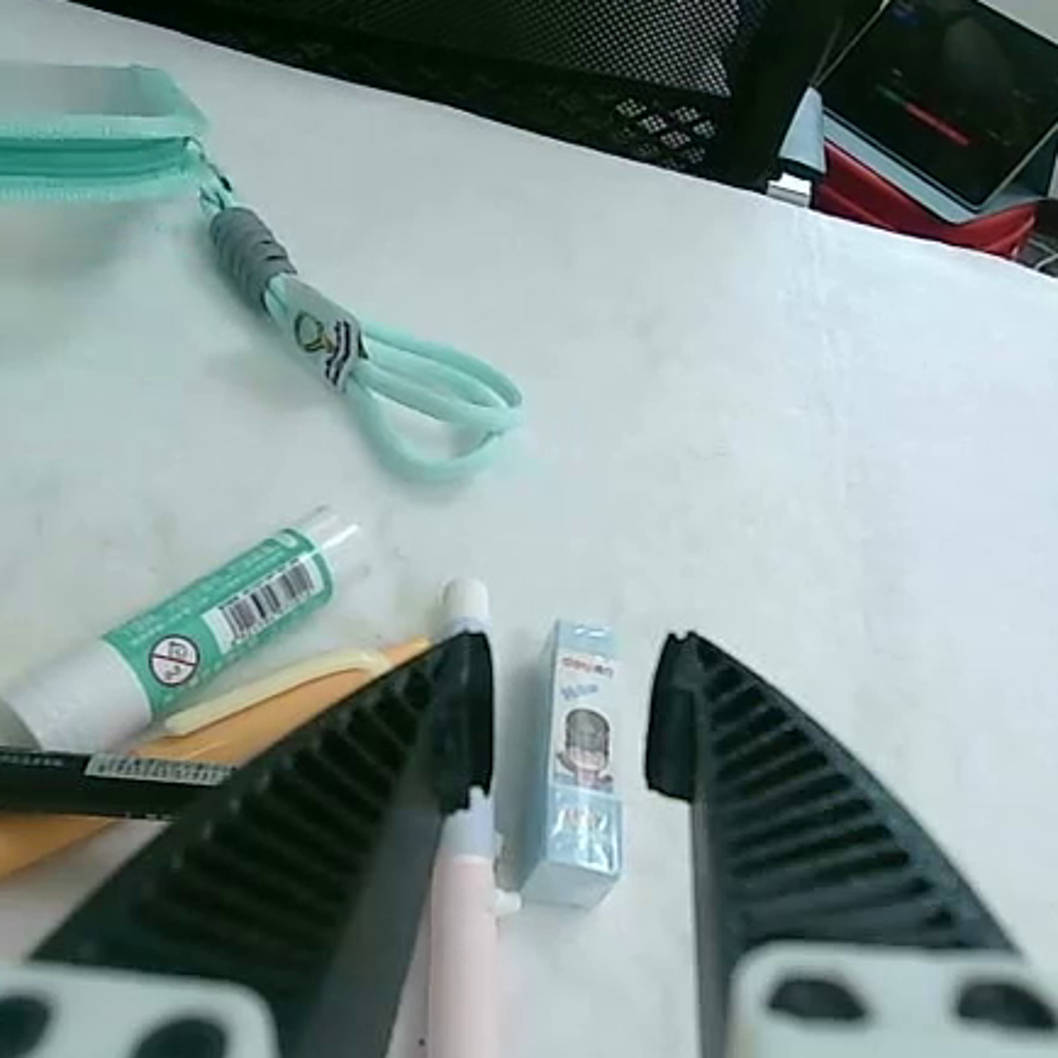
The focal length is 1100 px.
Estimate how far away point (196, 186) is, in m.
0.351
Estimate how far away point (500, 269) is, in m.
0.370
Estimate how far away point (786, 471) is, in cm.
33.3
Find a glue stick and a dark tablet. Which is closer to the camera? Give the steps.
Glue stick: pixel (106, 691), depth ≈ 20.6 cm
Dark tablet: pixel (947, 84), depth ≈ 123.1 cm
Depths: 20.6 < 123.1
Closer to the camera: glue stick
